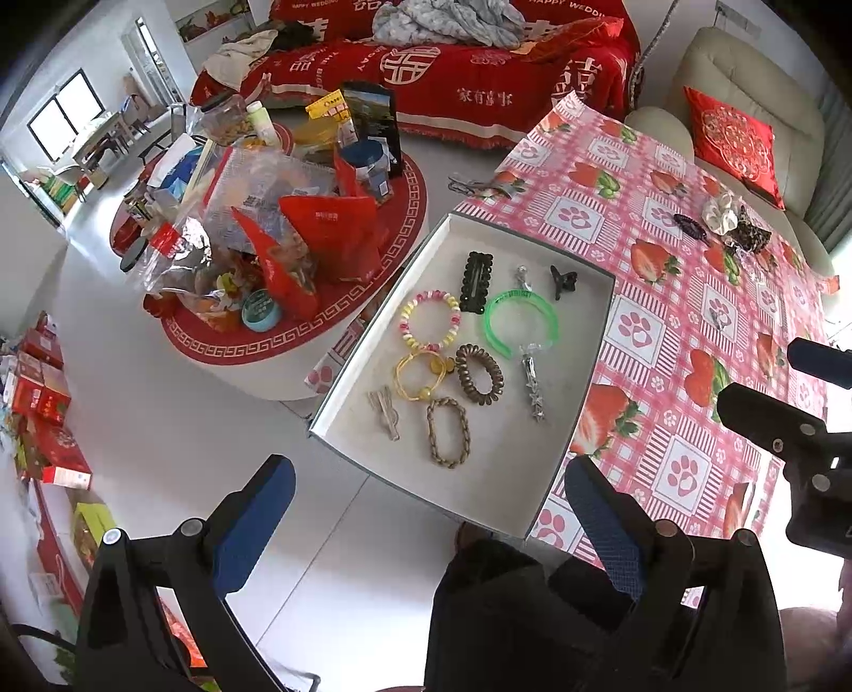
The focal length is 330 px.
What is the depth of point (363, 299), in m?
0.589
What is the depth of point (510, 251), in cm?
36.2
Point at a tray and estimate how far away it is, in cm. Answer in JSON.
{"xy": [501, 486], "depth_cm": 27.4}
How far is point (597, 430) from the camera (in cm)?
29.2
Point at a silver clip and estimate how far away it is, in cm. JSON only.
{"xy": [379, 400], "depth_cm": 31.0}
